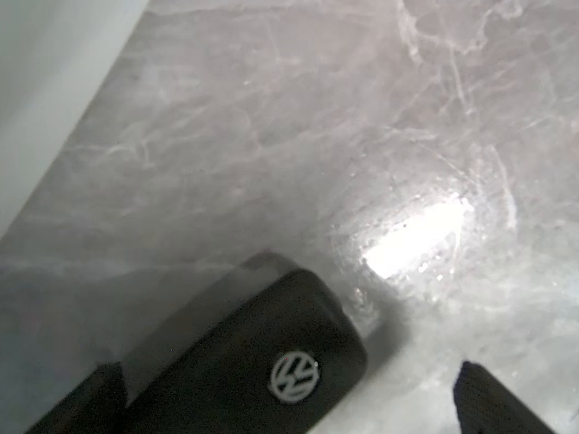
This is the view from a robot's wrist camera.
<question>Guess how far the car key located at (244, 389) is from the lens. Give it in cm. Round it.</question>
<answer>Approx. 9 centimetres</answer>
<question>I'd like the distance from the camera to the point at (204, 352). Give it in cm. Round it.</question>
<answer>Approx. 9 centimetres</answer>
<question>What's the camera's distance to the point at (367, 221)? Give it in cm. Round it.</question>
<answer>Approx. 11 centimetres</answer>
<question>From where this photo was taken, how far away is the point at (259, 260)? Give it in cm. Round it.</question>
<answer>Approx. 10 centimetres</answer>
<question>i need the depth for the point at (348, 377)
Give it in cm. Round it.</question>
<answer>Approx. 10 centimetres</answer>
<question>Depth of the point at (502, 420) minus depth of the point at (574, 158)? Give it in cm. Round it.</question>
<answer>Approx. -4 centimetres</answer>
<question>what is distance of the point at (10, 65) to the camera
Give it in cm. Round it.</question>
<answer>Approx. 8 centimetres</answer>
